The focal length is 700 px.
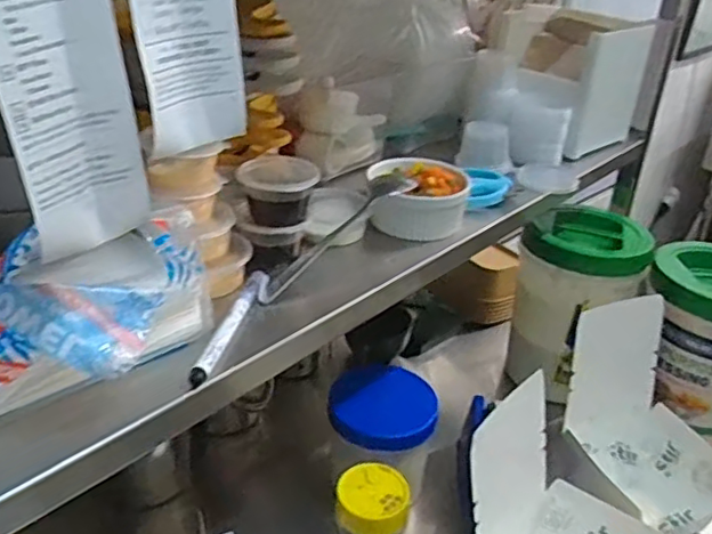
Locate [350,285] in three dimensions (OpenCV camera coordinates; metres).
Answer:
(-0.005, 0.016, 0.623)

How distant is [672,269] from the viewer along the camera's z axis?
0.829m

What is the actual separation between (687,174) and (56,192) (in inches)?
75.72

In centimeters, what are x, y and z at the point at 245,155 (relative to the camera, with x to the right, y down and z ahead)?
(-10.1, -10.2, 63.6)

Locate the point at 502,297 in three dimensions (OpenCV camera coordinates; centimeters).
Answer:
(21.9, 4.4, 104.1)

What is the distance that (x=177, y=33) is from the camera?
32.3 cm

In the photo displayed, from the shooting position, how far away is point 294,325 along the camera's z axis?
1.986 ft

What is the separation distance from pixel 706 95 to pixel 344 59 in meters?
1.494

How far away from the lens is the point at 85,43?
29.6 cm

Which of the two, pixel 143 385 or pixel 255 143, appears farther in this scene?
pixel 255 143

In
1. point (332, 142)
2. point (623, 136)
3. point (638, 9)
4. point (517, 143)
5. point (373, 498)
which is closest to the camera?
point (373, 498)

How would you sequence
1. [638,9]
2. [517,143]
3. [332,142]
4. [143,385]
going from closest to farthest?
[143,385] → [332,142] → [517,143] → [638,9]

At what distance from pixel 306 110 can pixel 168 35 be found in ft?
1.270

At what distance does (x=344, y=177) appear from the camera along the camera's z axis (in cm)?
76.3

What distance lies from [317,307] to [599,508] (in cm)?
34.6

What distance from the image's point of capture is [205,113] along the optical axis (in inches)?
13.65

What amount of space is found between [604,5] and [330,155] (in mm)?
1042

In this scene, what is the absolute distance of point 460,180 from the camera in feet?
2.131

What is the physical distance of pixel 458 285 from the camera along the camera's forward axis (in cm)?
107.3

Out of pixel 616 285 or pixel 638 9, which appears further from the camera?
pixel 638 9

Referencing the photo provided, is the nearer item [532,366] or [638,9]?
[532,366]

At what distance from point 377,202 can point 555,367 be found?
16.65 inches

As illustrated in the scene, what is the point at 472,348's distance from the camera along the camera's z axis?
43.27 inches
